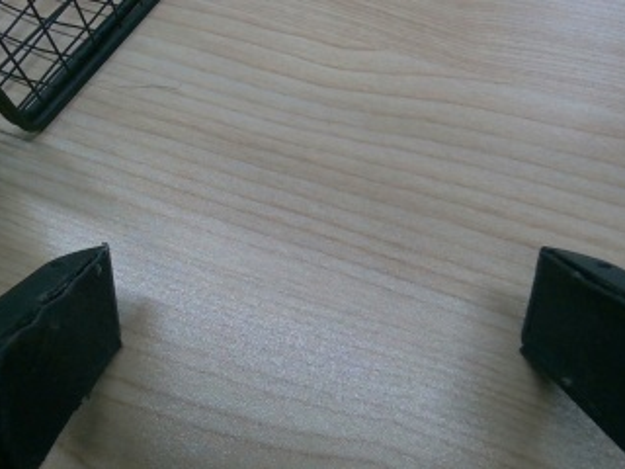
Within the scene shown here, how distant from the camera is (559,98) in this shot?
0.134m

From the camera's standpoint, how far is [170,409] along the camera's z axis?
0.089 m

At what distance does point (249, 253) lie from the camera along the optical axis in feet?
0.347

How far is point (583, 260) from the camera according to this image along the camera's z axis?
0.077 metres

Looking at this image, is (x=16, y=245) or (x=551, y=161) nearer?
(x=16, y=245)

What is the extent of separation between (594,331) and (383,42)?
0.109 meters

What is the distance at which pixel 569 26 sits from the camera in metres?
0.150

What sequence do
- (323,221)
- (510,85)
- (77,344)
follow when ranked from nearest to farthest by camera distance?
(77,344) → (323,221) → (510,85)

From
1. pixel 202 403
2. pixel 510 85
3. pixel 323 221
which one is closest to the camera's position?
pixel 202 403

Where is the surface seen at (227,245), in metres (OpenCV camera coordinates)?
(-0.022, 0.003, 0.106)

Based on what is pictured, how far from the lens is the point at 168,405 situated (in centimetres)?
8.9

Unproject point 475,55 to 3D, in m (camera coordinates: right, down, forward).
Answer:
(0.053, -0.058, 0.141)

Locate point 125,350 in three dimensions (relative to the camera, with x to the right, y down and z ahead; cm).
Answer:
(-4.2, 2.6, 9.4)

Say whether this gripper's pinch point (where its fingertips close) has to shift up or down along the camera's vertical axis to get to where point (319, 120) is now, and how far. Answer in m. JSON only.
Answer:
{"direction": "up", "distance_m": 0.040}

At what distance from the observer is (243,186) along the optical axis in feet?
0.375

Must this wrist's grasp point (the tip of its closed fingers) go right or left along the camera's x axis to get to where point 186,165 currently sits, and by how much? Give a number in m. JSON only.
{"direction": "left", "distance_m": 0.036}

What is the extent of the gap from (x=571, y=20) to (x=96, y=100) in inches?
6.30

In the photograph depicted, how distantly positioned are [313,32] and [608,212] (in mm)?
103

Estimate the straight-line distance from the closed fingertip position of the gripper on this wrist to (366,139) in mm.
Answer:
38

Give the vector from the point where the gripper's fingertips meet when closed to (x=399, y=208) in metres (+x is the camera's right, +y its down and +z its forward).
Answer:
(0.022, -0.013, 0.001)

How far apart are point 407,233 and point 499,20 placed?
92 mm

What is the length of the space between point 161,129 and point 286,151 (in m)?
0.038

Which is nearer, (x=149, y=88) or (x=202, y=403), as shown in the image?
(x=202, y=403)

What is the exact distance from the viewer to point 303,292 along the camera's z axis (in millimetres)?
102

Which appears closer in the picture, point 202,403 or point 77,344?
point 77,344

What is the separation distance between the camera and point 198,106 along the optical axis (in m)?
0.126

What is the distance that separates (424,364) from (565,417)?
0.030 m
